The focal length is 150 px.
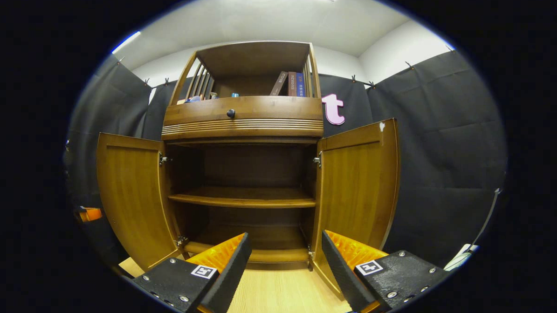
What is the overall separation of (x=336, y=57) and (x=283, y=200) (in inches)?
106.01

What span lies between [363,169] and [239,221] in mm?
829

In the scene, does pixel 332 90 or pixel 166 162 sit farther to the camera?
pixel 332 90

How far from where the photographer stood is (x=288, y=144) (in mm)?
498

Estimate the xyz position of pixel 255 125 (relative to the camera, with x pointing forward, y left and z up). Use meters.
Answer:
(0.432, 0.069, 0.103)

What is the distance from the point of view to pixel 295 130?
43.6 centimetres

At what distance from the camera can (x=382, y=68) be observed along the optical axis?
1446mm

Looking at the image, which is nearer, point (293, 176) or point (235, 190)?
point (235, 190)

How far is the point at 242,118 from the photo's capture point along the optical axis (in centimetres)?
43.3

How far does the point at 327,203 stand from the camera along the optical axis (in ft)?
1.256

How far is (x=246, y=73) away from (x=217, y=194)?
82.7cm

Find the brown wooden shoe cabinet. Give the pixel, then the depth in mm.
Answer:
(242, 121), 432 mm

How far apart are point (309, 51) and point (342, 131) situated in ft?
2.383

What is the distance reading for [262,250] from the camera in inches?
21.13

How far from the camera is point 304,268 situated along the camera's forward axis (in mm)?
483

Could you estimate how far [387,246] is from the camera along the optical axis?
0.704 metres

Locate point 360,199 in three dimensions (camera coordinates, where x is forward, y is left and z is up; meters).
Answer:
(0.241, -0.154, -0.090)

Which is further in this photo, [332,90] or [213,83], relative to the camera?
[332,90]
